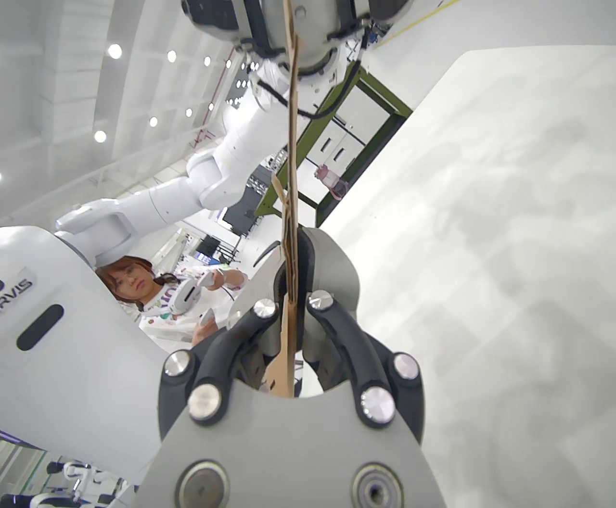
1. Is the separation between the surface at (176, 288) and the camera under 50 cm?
Nope
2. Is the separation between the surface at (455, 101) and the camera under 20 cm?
Nope
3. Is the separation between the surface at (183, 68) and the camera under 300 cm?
Nope
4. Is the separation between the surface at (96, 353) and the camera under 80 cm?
Yep
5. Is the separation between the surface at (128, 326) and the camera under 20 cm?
Nope
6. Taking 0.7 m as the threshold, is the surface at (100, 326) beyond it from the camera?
Nope
